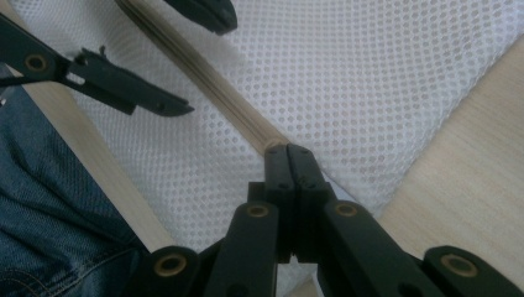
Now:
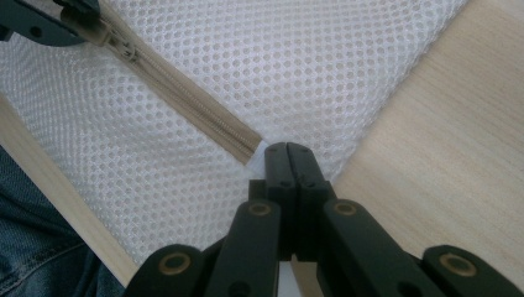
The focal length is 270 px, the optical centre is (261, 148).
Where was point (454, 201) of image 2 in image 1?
[495, 232]
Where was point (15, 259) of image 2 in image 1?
[75, 259]
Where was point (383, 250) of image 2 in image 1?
on the gripper
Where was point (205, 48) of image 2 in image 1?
[264, 84]
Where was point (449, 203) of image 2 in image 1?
[490, 234]
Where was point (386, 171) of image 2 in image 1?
[428, 200]
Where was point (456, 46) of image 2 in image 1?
[496, 88]
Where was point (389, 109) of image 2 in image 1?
[431, 143]
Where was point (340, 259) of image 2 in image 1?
on the gripper
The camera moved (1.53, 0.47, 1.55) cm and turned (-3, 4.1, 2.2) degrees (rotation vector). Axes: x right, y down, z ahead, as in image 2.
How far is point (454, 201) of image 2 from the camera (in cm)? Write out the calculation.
Match in image 1: (495, 232)
Lens distortion: small
With the camera's turn undone = (495, 232) rotated by (3, -4.1, -2.2) degrees = (463, 204)
Shift in x = 463 - 454 = 9 px, too small to triangulate
Estimated depth ≈ 10.3 cm
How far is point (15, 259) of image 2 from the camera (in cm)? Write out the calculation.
Match in image 1: (75, 259)
Lens distortion: small
With the camera's turn undone = (75, 259) rotated by (3, -4.1, -2.2) degrees = (54, 256)
Shift in x = 54 - 15 = 39 px
Pixels from centre = 54 - 261 = -207 px
Depth = (focal length × move right - pixels from centre × move ahead) / shift = (270 × 1.53 - (-207) × 1.55) / 39 = (413.1 - (-320.85)) / 39 = 733.95 / 39 = 18.8 cm
